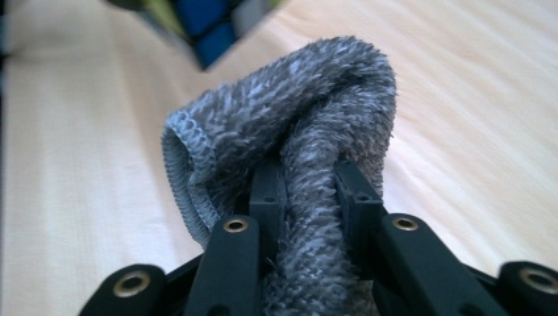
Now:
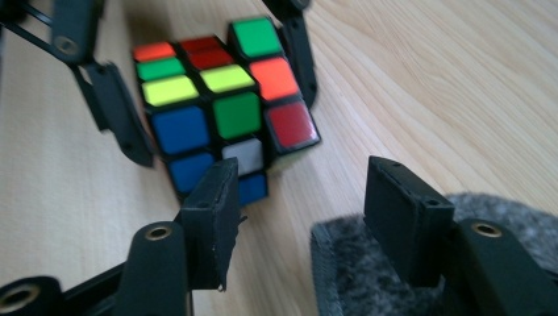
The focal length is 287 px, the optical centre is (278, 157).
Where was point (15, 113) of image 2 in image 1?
[18, 157]
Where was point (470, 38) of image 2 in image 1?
[428, 34]
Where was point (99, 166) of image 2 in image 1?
[91, 194]
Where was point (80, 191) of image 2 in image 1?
[76, 217]
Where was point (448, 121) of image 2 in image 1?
[404, 117]
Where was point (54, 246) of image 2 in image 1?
[57, 266]
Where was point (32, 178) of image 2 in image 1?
[35, 211]
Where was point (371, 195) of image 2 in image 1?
on the gripper
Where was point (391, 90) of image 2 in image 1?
hidden
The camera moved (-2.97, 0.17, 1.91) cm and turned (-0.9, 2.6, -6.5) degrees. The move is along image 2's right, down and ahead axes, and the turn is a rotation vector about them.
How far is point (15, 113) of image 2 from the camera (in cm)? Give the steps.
Match in image 1: (18, 157)
Lens distortion: small
With the camera's turn undone = (18, 157) rotated by (0.9, -2.6, 6.5) degrees = (-5, 121)
Parallax in x = -5 - 15 = -20 px
Pixels from centre = -5 - 278 = -283 px
Depth = (focal length * move right - pixels from centre * move ahead) / parallax = (287 * (-2.97) - (-283) * 1.91) / (-20) = (-852.39 - (-540.53)) / (-20) = -311.86 / (-20) = 15.6 cm
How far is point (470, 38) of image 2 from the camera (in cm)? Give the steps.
Match in image 1: (428, 34)
Lens distortion: small
With the camera's turn undone = (428, 34) rotated by (0.9, -2.6, 6.5) degrees = (426, 48)
Parallax in x = 426 - 470 = -44 px
Pixels from centre = 426 - 278 = 148 px
Depth = (focal length * move right - pixels from centre * move ahead) / parallax = (287 * (-2.97) - 148 * 1.91) / (-44) = (-852.39 - 282.68) / (-44) = -1135.07 / (-44) = 25.8 cm
